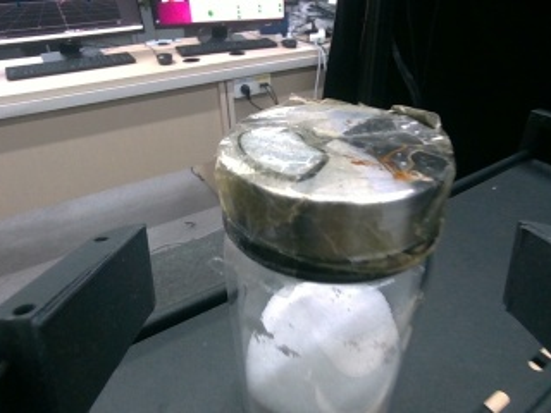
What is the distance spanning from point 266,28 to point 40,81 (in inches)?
43.64

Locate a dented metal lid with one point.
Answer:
(333, 176)

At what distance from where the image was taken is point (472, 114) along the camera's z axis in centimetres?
102.3

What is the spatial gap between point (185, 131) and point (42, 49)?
2.480 feet

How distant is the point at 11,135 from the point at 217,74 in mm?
737

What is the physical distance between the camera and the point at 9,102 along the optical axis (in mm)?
1217

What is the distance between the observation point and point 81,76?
1.389m

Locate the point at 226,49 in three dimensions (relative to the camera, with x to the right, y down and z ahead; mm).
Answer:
(-216, -701, 1669)

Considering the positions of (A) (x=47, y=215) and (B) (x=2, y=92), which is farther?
(A) (x=47, y=215)

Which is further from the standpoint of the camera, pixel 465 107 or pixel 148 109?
pixel 148 109

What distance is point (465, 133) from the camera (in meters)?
1.053

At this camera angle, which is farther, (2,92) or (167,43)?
(167,43)

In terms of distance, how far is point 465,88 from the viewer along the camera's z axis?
101.8cm

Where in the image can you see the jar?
(324, 336)

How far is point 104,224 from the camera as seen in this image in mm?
1882

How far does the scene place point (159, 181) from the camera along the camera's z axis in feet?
7.235

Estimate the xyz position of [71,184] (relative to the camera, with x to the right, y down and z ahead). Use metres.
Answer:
(-0.768, -0.081, 1.448)

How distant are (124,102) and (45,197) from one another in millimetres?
461

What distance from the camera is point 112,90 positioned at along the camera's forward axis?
1329 mm
